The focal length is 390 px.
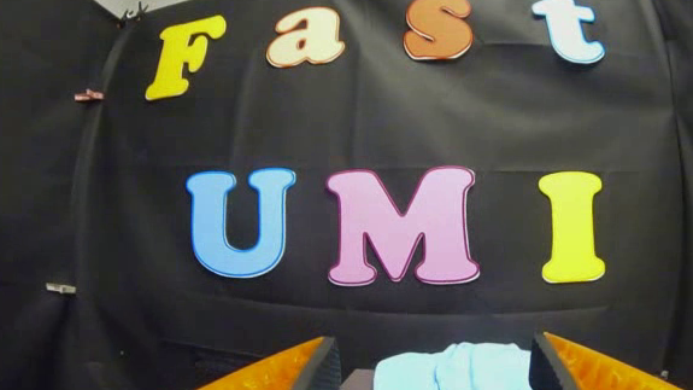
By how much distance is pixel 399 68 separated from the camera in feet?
3.247

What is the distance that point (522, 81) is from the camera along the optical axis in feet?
2.980

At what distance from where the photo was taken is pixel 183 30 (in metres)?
1.198

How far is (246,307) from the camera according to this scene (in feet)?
3.087

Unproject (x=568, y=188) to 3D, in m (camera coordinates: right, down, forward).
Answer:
(0.520, -0.014, 0.827)

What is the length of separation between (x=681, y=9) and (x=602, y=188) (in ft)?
2.314

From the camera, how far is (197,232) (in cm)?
100.8

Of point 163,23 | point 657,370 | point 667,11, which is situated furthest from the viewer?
point 163,23

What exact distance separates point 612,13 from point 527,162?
66.0cm

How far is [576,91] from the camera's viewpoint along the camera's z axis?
870 millimetres

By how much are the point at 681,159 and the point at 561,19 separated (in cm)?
57.8

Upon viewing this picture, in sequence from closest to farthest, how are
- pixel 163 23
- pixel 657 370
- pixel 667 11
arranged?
pixel 657 370 < pixel 667 11 < pixel 163 23

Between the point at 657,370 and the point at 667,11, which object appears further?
the point at 667,11

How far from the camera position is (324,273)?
3.008 ft

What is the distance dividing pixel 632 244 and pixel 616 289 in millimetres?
133

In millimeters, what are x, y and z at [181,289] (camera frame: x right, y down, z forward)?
(-462, 288, 987)

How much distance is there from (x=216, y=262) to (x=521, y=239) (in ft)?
2.487

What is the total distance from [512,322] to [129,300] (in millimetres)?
1054

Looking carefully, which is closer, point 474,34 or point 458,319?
point 458,319

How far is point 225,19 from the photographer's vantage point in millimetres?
1166

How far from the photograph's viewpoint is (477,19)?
3.193ft

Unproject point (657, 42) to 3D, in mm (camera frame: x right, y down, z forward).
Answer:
(888, -526, 812)

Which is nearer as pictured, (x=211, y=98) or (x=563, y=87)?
(x=563, y=87)
